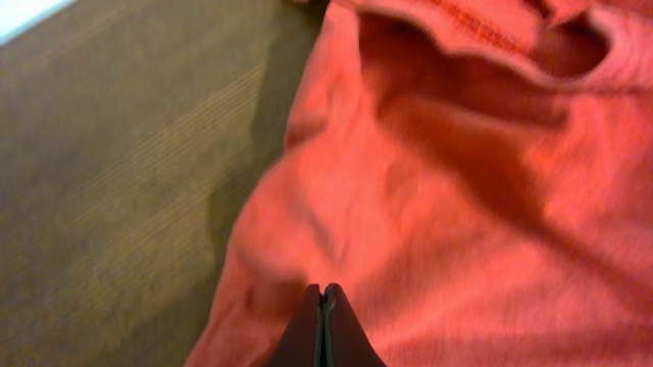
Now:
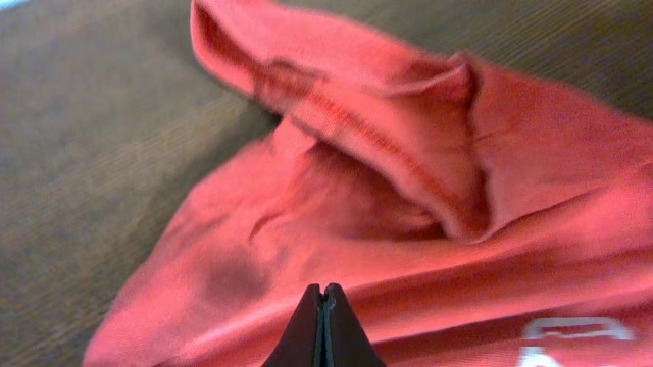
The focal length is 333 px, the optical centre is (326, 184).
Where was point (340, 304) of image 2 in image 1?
on the gripper
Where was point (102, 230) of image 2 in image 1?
[75, 268]
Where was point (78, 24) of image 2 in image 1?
[52, 57]
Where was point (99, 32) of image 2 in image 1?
[72, 60]
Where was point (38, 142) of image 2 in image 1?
[13, 180]
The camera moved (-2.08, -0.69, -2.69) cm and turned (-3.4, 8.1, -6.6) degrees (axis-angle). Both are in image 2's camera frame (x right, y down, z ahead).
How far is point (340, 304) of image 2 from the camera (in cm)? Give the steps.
In image 1: it moves with the camera, so can't triangulate
Depth by eye ≈ 7.9 cm
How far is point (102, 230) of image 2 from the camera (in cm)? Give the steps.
In image 1: (75, 268)
Lens distortion: small
Without the rotation = (75, 268) rotated by (3.4, -8.1, 6.6) degrees = (-13, 221)
Shift in x = -13 - 102 = -115 px
Pixels from centre = -13 - 326 = -339 px
Depth = (focal length * move right - pixels from centre * move ahead) / shift = (333 * (-2.08) - (-339) * (-2.69)) / (-115) = (-692.64 - 911.91) / (-115) = -1604.55 / (-115) = 14.0 cm
